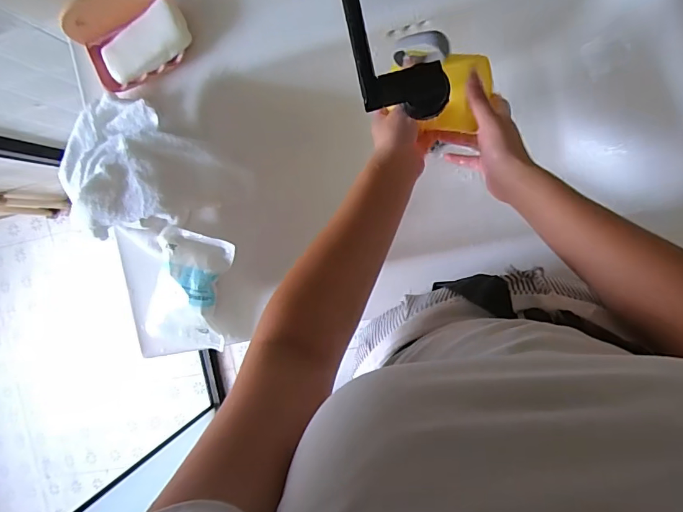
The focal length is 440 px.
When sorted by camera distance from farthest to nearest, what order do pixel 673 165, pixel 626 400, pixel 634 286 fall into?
pixel 673 165
pixel 634 286
pixel 626 400

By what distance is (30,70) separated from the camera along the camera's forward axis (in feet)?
2.411

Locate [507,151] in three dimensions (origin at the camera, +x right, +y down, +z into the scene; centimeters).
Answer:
(16.3, -10.3, 43.1)

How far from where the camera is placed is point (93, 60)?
1.893ft

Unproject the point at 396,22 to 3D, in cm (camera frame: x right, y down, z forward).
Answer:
(6.9, -29.2, 55.6)

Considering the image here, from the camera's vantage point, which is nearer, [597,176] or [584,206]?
[584,206]

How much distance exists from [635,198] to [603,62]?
17.8 centimetres

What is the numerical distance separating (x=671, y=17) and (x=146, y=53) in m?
0.611

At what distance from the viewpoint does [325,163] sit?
71.1cm

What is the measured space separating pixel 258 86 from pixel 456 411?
1.819ft

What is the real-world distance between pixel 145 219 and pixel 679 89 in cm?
65.4

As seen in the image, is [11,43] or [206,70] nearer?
[206,70]

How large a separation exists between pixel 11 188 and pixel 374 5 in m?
1.251

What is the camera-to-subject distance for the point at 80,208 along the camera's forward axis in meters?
0.573

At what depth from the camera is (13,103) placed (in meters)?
0.827

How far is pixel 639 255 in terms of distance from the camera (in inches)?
13.27

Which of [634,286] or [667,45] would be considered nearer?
[634,286]

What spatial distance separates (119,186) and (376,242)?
1.150 ft

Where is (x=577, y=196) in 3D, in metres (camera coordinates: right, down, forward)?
(0.212, -0.053, 0.389)

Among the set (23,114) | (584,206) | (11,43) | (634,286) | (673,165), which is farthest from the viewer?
(23,114)

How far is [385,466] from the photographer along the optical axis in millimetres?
168

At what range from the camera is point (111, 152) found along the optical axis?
577mm

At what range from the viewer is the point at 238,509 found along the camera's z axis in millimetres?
199
